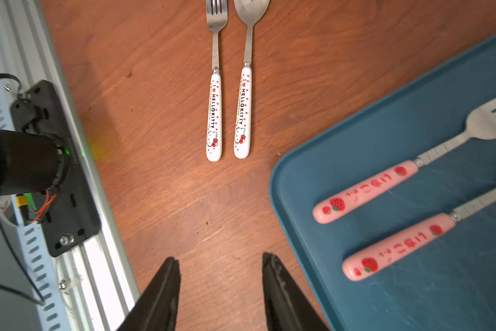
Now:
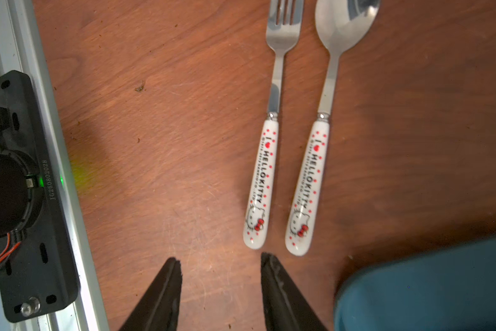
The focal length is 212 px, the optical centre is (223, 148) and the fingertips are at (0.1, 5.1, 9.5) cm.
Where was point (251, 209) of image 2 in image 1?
[209, 134]
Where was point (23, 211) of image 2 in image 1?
[56, 170]
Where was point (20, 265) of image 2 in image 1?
[57, 213]
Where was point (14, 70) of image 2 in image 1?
[42, 79]
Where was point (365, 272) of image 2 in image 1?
[285, 157]
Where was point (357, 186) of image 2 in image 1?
[276, 106]
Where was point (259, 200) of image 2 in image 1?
[212, 126]
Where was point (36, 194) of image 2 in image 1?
[64, 159]
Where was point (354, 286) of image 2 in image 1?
[282, 170]
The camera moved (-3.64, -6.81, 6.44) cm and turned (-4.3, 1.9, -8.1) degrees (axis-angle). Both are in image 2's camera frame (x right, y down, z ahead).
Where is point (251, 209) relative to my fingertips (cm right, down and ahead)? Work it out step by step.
Same point in image 1: (209, 134)
Lens distortion: small
Without the rotation = (209, 134) rotated by (4.3, -1.9, 8.1) degrees = (205, 116)
Shift in y = 116 - 209 = -93 px
Pixels from centre = 116 - 148 = -32 px
Depth = (focal length * move down - pixels from centre * move ahead) / shift = (212 * (-6.81) - (-32) * 6.44) / (-93) = (-1443.72 - (-206.08)) / (-93) = -1237.64 / (-93) = 13.3 cm
Right of the camera ≈ 1.8 cm
Down from the camera ≈ 3.5 cm
From the fingertips = (right, down, depth) - fingertips = (1.8, 3.5, 13.3) - (0.1, 5.1, 9.5) = (1.7, -1.6, 3.8) cm
Between the fingers? no
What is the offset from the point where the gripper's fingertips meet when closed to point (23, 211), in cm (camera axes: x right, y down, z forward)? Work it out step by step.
Same point in image 1: (56, 170)
Lens distortion: small
Without the rotation = (56, 170) rotated by (4.3, -1.9, 8.1) degrees = (44, 130)
Shift in y = 130 - 211 = -81 px
Pixels from centre = 130 - 148 = -18 px
Depth = (focal length * move down - pixels from centre * move ahead) / shift = (212 * (-6.81) - (-18) * 6.44) / (-81) = (-1443.72 - (-115.92)) / (-81) = -1327.8 / (-81) = 16.4 cm
Right of the camera ≈ -15.5 cm
Down from the camera ≈ 4.5 cm
From the fingertips = (right, down, depth) - fingertips = (-15.5, 4.5, 16.4) - (0.1, 5.1, 9.5) = (-15.6, -0.6, 6.9) cm
Between the fingers? no
